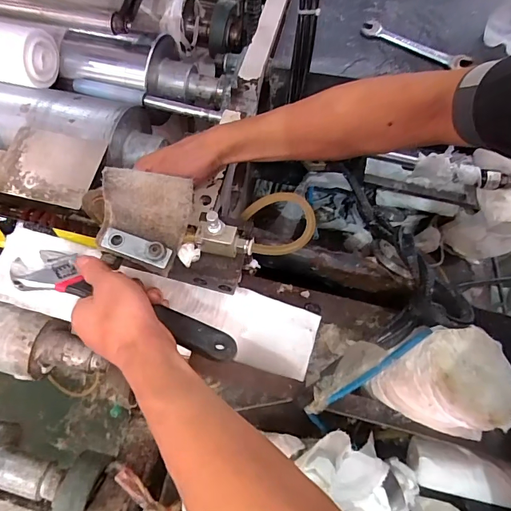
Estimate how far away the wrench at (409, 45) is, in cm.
55.1
